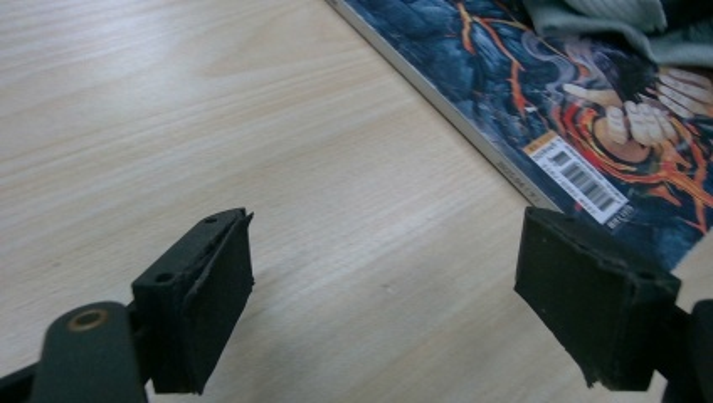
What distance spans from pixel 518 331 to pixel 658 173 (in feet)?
0.318

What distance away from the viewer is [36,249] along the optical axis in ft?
0.368

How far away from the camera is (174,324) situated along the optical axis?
0.060 metres

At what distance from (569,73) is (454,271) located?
0.120m

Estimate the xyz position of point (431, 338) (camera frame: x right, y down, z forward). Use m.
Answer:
(0.024, 0.043, 0.115)

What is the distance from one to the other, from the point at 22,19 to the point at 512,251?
0.225 meters

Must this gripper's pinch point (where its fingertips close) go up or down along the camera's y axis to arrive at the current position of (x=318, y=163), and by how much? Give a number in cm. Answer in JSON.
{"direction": "up", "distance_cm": 2.2}

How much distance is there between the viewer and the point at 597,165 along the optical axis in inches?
5.89

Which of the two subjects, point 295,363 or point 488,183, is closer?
point 295,363

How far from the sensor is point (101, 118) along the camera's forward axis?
0.138 metres

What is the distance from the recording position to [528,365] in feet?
0.377

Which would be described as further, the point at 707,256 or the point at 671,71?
the point at 671,71

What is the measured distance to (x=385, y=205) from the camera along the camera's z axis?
0.136m

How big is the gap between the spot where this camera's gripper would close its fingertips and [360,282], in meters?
0.022

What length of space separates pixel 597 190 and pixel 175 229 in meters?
0.158

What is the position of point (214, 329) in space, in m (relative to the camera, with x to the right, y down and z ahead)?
(-0.028, 0.025, 0.071)

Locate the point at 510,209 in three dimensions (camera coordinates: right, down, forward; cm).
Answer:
(6.0, 0.3, 14.3)

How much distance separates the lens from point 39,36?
154 millimetres

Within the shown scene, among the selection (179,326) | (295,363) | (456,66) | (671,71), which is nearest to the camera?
(179,326)

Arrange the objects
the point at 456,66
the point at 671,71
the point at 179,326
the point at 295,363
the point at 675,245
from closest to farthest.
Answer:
the point at 179,326 → the point at 295,363 → the point at 675,245 → the point at 456,66 → the point at 671,71

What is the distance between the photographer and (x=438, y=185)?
0.144 meters

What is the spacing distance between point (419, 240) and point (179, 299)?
8.8cm

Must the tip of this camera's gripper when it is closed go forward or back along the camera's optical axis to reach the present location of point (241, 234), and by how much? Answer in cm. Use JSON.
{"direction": "back", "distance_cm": 2.9}

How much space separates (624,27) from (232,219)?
0.722 ft

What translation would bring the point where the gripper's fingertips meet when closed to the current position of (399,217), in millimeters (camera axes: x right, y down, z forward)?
(6, -2, 21)

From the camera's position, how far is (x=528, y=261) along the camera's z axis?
0.088 meters

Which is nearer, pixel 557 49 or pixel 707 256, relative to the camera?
pixel 707 256
